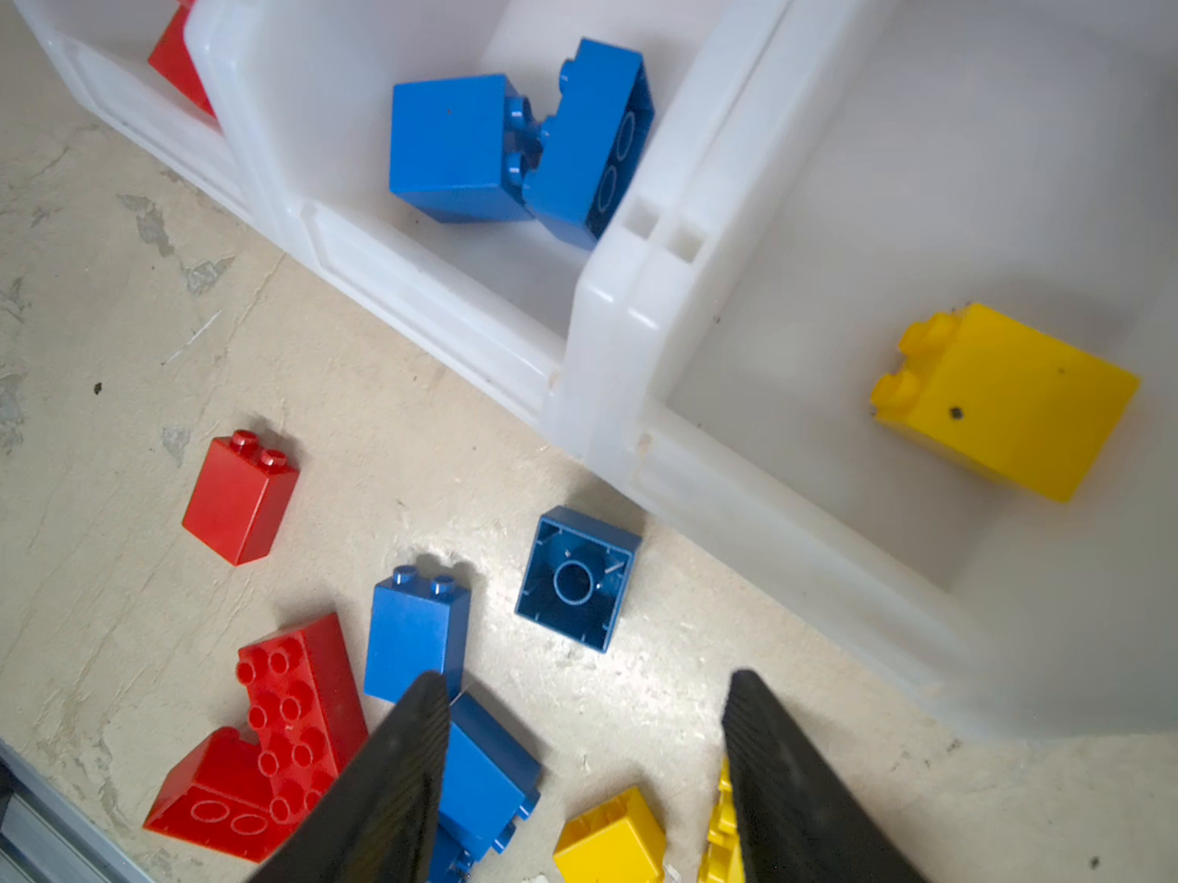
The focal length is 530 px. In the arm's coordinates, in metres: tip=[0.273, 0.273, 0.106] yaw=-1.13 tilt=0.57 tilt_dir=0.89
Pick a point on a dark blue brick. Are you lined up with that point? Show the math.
Dark blue brick: at (577, 580)
Where the gripper would land: (652, 574)
Error right in the picture ≈ -0.023 m
Error up in the picture ≈ 0.000 m
Picture right, in the arm's axes = (cos(yaw), sin(yaw)) = (cos(-1.13), sin(-1.13)) = (0.427, -0.904)
Picture up, in the arm's axes = (-sin(yaw), cos(yaw)) = (0.904, 0.427)
Move = error right × picture right + error up × picture up = -0.023 × (0.427, -0.904) + 0.000 × (0.904, 0.427) = (-0.010, 0.021) m
New position = tip + move = (0.273, 0.273) + (-0.010, 0.021) = (0.263, 0.294) m
Length of the move = √((-0.010)² + 0.021²) = 0.023 m
Lined up (within 0.02 m)? 0.023 ≥ 0.02, so no
